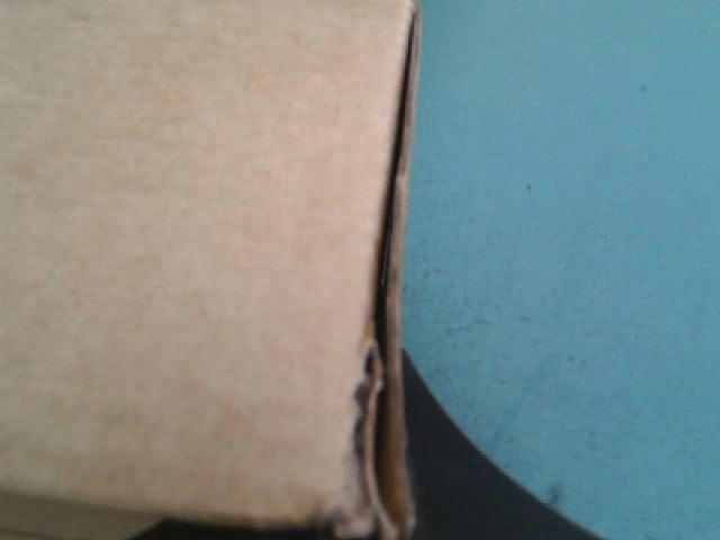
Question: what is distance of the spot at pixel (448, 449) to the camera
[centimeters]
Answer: 8.1

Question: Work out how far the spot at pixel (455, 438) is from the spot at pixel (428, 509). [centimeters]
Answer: 2.0

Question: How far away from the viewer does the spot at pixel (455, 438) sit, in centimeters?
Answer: 8.4

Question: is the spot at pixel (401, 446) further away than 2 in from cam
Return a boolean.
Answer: true

